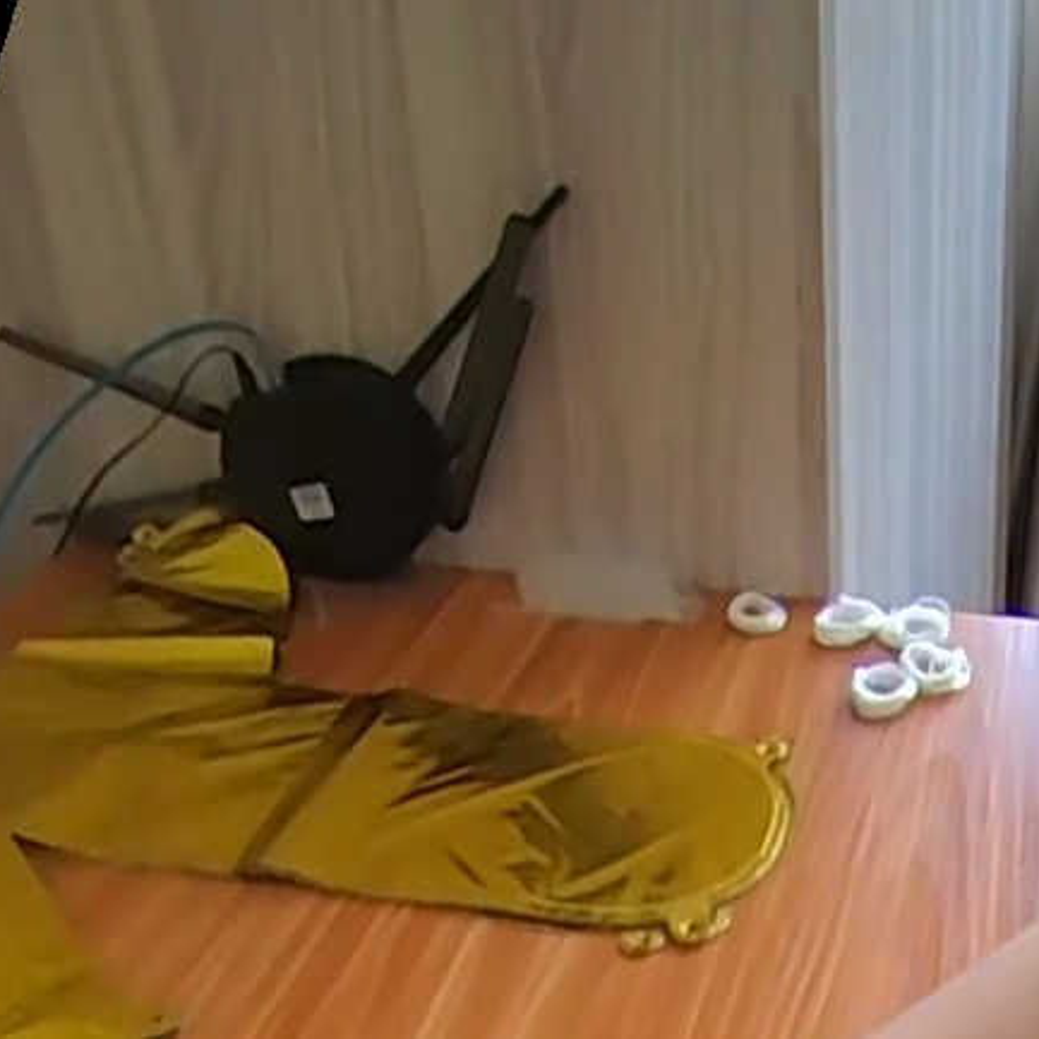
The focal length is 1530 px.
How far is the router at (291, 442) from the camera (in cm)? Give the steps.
Edge pixels: (0, 340), (567, 195)
Actual size ≈ 30.0 cm
Size in pixels = √((567 − 0)² + (340 − 195)²) = 585 px
Depth = focal length × actual size / size in pixels = 1530 × 30.0 / 585 = 78.5 cm
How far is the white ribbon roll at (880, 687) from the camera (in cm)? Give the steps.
Edge pixels: (849, 691), (919, 691)
Actual size ≈ 3.0 cm
Size in pixels = 919 − 849 = 70 px
Depth = focal length × actual size / size in pixels = 1530 × 3.0 / 70 = 65.6 cm
